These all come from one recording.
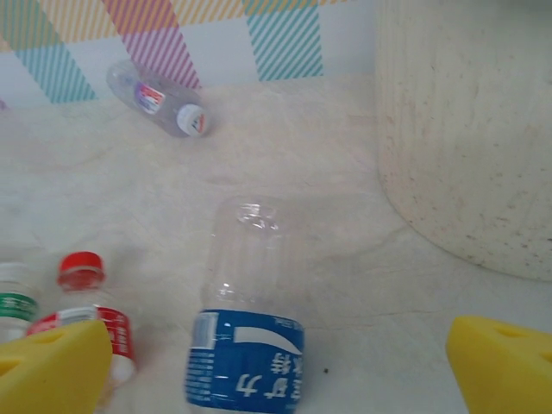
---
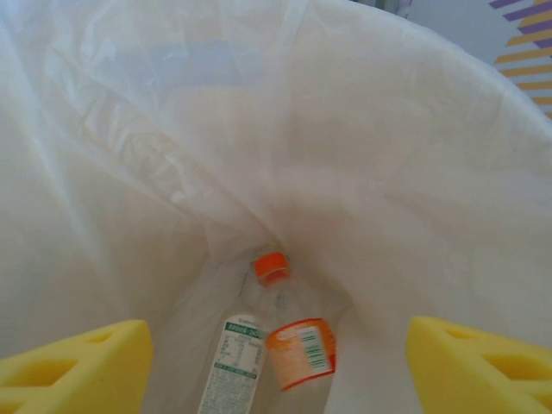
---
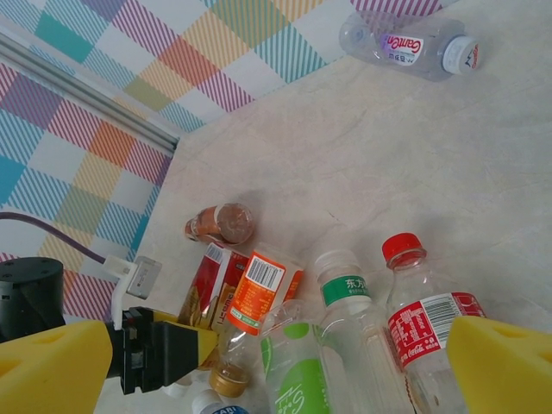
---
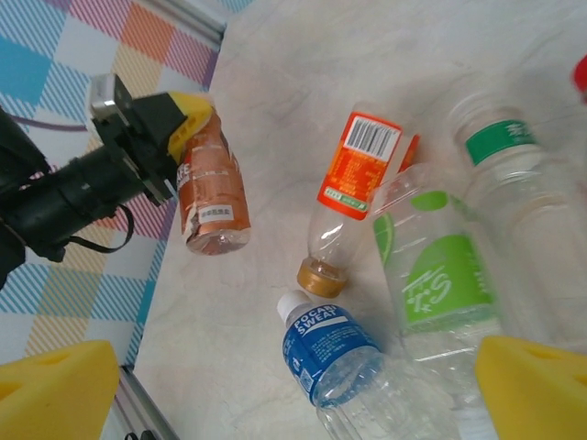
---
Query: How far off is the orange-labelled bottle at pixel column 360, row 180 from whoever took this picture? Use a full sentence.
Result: The estimated depth of the orange-labelled bottle at pixel column 360, row 180 from the camera is 26.8 centimetres.
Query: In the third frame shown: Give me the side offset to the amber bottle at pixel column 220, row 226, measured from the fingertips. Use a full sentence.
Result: The sideways correction needed to align the end effector with the amber bottle at pixel column 220, row 226 is 6.8 centimetres to the left.
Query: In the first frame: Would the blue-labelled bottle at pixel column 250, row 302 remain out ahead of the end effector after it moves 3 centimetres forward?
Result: yes
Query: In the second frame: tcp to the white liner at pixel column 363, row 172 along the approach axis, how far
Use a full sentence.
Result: Depth-wise, along the approach, the white liner at pixel column 363, row 172 lies in front of the fingers by 10.6 centimetres.
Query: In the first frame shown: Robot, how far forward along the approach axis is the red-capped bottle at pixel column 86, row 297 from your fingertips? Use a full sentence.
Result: The approach depth from the fingertips to the red-capped bottle at pixel column 86, row 297 is about 13.1 centimetres.
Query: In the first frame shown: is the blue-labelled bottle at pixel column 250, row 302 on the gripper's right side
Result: no
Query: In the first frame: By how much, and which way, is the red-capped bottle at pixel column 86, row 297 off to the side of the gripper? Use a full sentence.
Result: The arm's lateral step to align the jaws with the red-capped bottle at pixel column 86, row 297 is 14.3 centimetres to the left.
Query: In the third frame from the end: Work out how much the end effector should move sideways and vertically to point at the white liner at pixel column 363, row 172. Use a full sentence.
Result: Pointing the fingers straight at the white liner at pixel column 363, row 172 calls for a shift of 4.8 centimetres to the right and 0.9 centimetres up.
